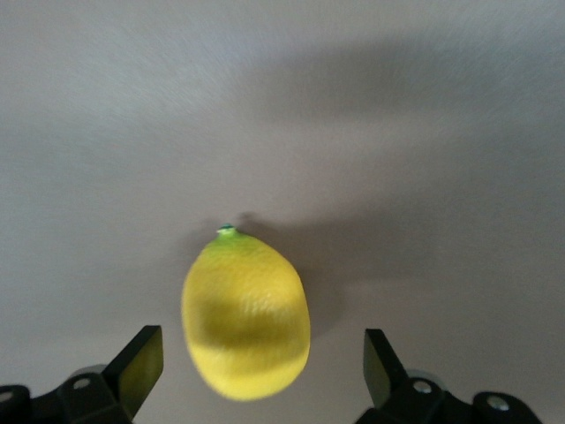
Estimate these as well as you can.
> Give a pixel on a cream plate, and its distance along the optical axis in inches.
I can't see the cream plate here.
> Give the pixel coordinates of the lemon.
(246, 316)
> Point (340, 36) — depth? No need to be exact.
6 in from the camera.
> At what distance from the camera does point (241, 335) appear? No need to be exact.
It's 6 in away.
